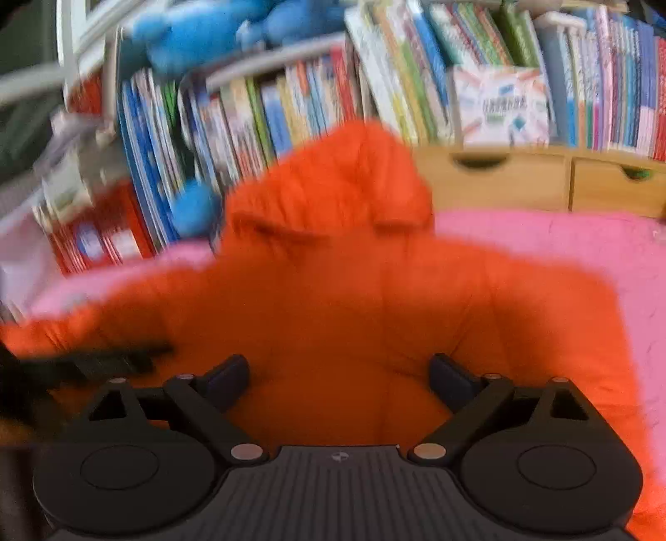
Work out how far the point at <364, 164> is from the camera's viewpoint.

0.295 m

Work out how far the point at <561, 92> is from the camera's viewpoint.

0.255 m

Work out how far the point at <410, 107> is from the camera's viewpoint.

0.347 m

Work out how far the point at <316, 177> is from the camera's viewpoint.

0.336 m

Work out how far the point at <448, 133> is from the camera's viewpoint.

0.352 m

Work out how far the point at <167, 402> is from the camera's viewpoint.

0.074 m

